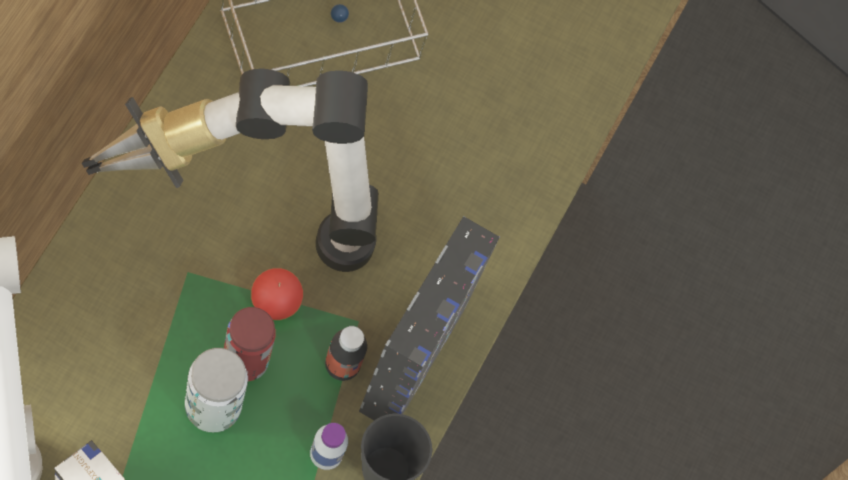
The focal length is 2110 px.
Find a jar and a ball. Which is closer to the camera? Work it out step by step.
Jar: at (251, 339), depth ≈ 267.0 cm
Ball: at (339, 13), depth ≈ 298.1 cm
Comparison: 267.0 < 298.1
Closer: jar
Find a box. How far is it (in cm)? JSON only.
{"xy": [429, 320], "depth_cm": 255.9}
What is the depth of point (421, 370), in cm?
255.6
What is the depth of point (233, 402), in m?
2.65
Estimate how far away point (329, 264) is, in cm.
285.3
